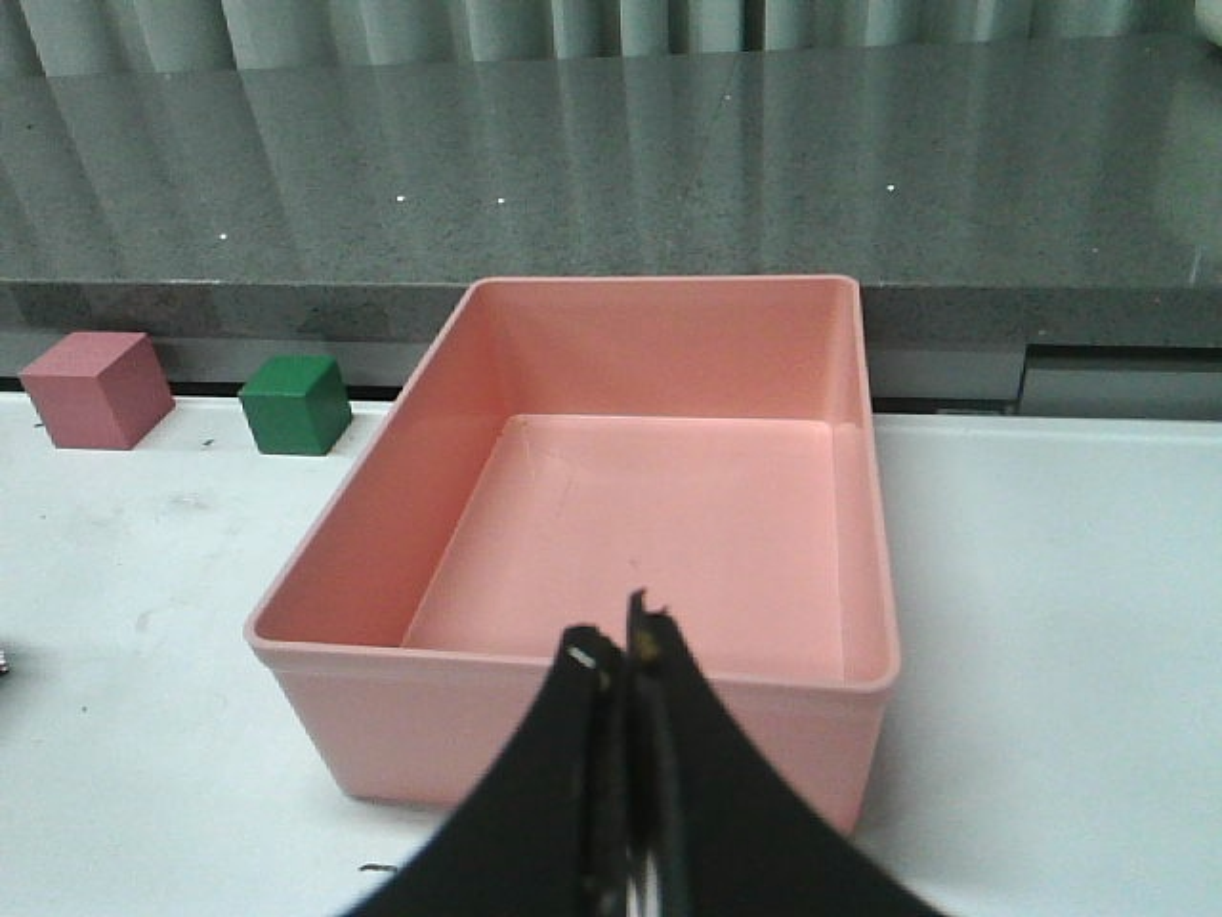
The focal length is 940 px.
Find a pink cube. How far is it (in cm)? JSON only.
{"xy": [100, 392], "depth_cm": 63.3}
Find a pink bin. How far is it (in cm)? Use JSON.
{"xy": [596, 440], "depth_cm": 61.6}
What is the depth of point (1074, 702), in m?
0.42
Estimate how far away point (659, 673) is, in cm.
9.7
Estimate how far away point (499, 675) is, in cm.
33.7
